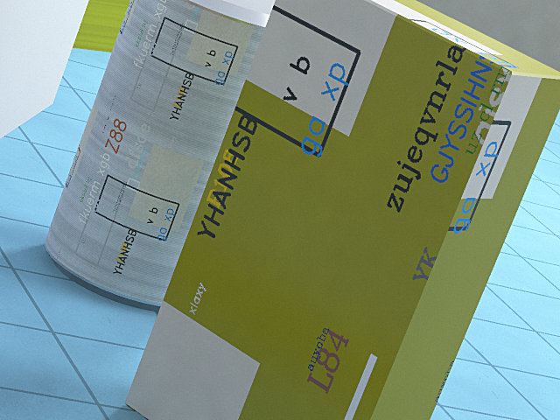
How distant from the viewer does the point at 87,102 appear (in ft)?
3.447

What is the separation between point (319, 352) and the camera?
651 millimetres

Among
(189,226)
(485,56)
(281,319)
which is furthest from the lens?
(189,226)

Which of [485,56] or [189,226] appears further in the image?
[189,226]

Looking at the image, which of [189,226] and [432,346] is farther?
[189,226]

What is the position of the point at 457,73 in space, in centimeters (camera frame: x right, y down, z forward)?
(5.2, -4.0, 62.1)

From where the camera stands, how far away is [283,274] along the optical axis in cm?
65.9

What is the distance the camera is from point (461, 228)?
24.78 inches

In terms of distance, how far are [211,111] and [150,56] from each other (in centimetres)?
3.0

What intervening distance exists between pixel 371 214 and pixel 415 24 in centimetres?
5.9

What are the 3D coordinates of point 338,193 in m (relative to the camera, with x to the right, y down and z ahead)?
(0.018, -0.005, 0.647)

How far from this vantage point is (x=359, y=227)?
0.642m

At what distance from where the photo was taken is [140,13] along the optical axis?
77.1 centimetres

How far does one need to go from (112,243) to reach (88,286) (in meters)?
0.020

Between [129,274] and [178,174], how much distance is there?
0.043m

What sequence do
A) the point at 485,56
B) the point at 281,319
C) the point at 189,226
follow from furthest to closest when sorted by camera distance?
the point at 189,226 > the point at 281,319 > the point at 485,56

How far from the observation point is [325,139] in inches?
25.57

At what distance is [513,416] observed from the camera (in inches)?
32.76

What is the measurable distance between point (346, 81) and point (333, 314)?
72mm

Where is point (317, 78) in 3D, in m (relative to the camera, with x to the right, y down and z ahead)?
(0.012, -0.041, 0.651)

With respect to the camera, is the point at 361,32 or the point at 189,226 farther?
the point at 189,226

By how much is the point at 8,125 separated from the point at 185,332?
28.6 centimetres

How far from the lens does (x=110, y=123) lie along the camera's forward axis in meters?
0.778
